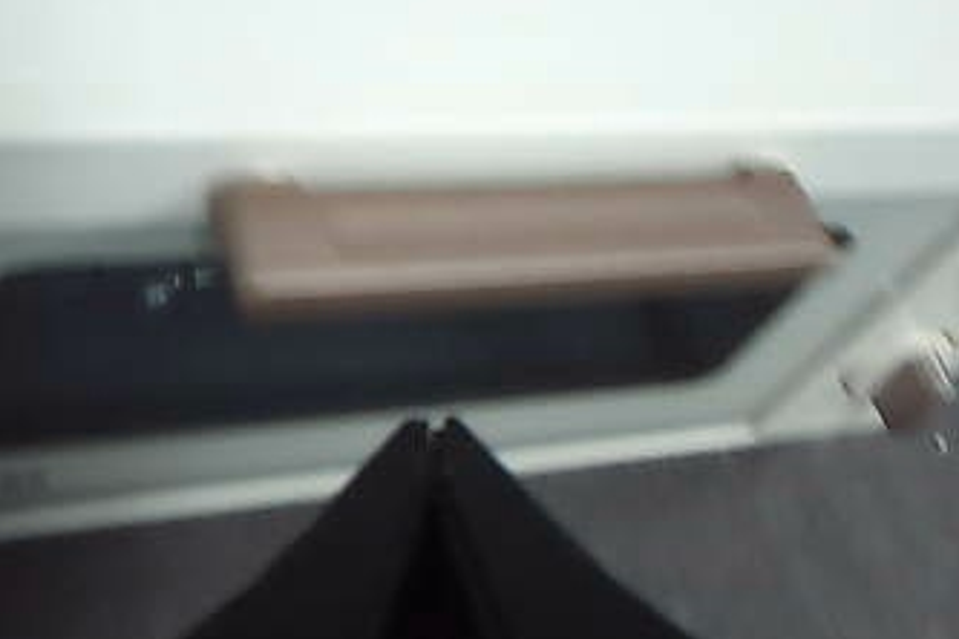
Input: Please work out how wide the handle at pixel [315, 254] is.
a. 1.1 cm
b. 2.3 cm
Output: b
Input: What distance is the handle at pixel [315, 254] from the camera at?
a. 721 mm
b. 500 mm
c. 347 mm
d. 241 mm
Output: d
